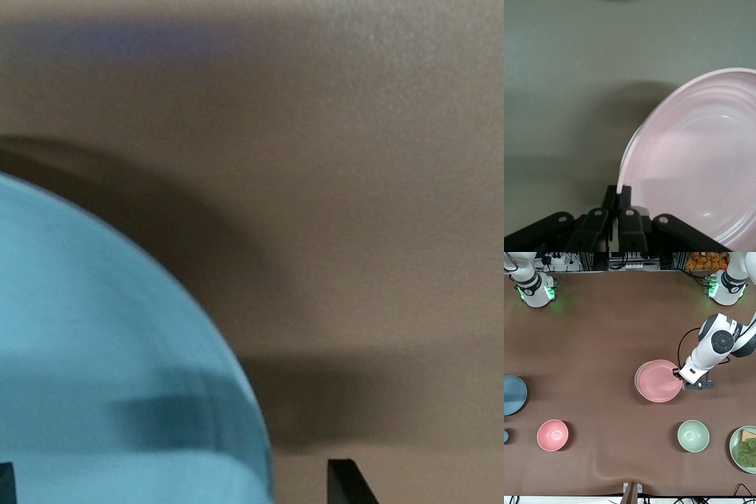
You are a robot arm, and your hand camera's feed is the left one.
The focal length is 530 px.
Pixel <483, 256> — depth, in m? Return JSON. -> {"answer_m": 0.151}
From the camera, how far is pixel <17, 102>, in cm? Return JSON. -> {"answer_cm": 13.4}
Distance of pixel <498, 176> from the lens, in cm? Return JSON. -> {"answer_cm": 14.4}
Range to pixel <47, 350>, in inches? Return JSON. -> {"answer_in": 6.1}
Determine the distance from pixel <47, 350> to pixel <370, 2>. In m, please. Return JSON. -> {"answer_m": 0.129}
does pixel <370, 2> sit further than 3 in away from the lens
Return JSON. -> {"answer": true}
